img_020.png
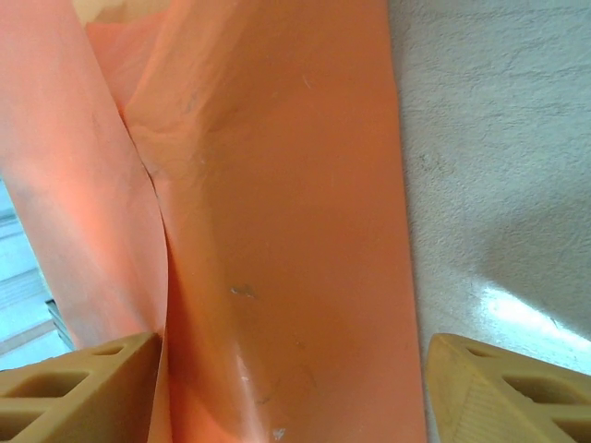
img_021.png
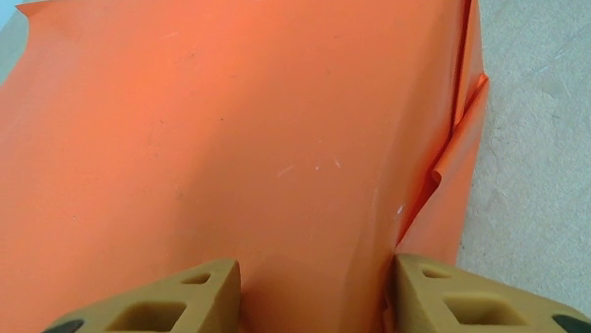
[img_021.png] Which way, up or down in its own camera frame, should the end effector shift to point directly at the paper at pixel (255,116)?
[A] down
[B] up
B
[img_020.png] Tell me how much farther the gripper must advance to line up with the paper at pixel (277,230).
0.9 cm
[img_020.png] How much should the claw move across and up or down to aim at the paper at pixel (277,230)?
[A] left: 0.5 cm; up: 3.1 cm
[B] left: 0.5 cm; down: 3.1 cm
A
